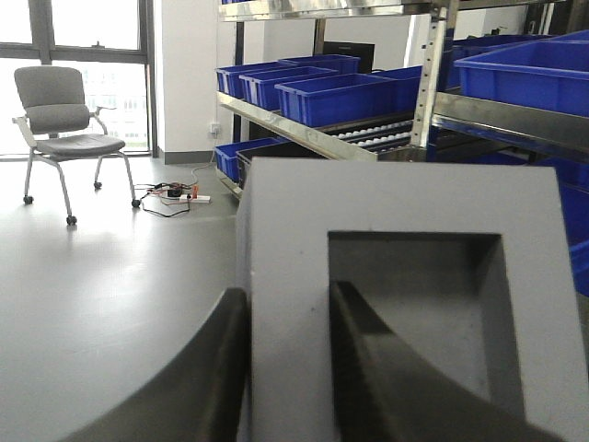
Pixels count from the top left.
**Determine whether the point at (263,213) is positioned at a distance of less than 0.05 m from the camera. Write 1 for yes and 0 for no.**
0

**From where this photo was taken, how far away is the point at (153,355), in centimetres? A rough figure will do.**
169

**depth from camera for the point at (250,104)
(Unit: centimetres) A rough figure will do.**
255

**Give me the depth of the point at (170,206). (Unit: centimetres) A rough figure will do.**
308

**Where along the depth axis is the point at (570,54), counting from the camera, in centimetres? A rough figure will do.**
140

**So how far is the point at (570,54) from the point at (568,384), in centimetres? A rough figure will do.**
159

